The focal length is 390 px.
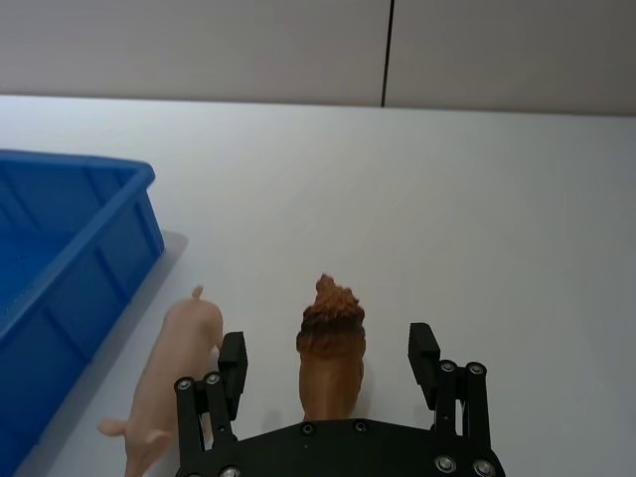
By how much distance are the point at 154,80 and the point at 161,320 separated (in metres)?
0.392

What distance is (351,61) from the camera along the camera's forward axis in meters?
0.476

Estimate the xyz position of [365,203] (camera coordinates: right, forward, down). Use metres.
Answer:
(0.045, 0.357, -0.033)

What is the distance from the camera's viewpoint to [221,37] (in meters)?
0.477

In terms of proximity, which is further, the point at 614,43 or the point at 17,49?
the point at 17,49

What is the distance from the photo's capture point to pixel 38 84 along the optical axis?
54.4 cm

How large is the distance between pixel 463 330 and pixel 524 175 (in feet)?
0.689

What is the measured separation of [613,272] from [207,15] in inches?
19.26

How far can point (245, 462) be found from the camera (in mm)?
102

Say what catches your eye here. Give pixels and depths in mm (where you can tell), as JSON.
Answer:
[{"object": "pale pink pig doll", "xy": [171, 376]}, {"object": "blue box", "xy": [70, 249], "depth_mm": 215}, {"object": "brown lion doll", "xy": [330, 316]}]

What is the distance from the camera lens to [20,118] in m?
0.494

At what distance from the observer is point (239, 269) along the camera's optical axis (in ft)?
0.981

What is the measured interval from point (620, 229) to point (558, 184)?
0.069m

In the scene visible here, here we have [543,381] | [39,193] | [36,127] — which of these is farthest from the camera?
[36,127]

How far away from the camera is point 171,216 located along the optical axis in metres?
0.347

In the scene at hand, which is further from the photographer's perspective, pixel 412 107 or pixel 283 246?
pixel 412 107

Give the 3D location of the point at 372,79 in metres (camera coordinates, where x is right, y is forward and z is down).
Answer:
(0.070, 0.488, -0.200)

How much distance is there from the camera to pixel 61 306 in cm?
20.7
